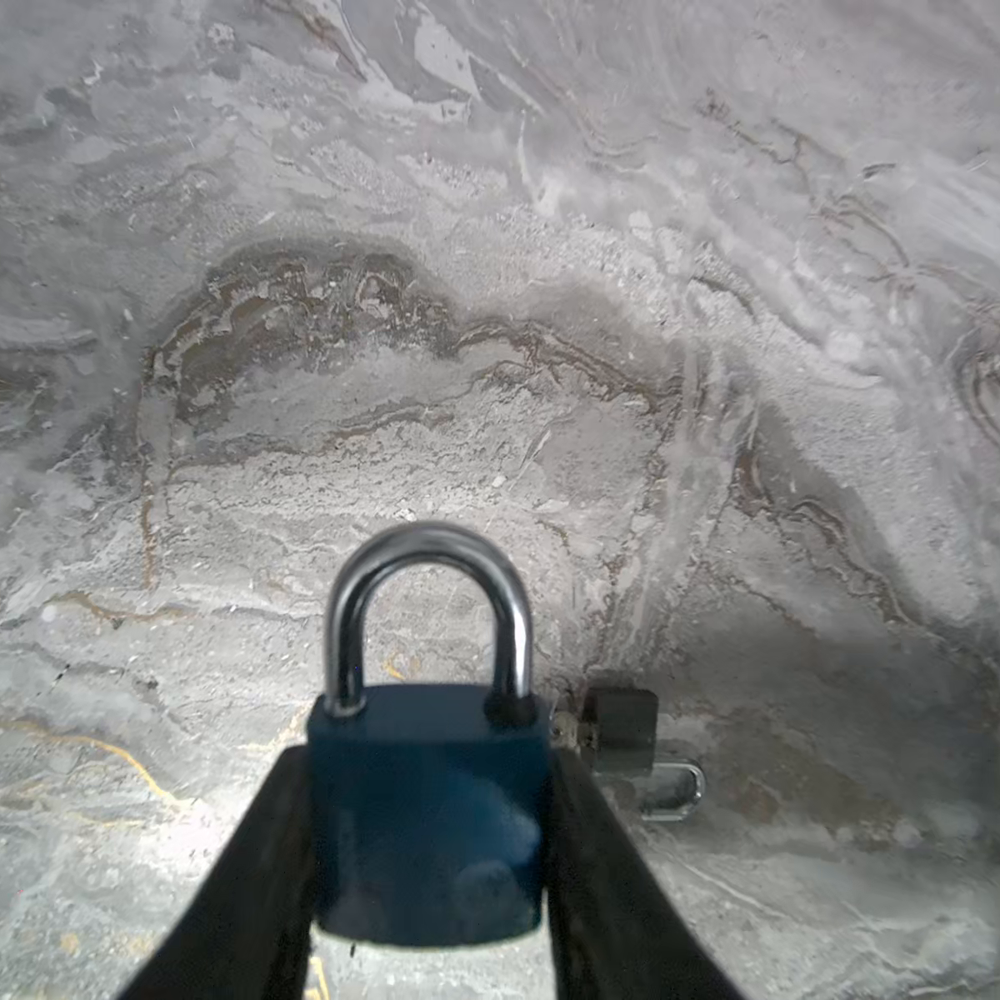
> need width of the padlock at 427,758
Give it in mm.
36 mm
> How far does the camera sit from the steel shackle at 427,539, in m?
0.088 m
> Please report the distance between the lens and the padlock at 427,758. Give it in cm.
8.2 cm
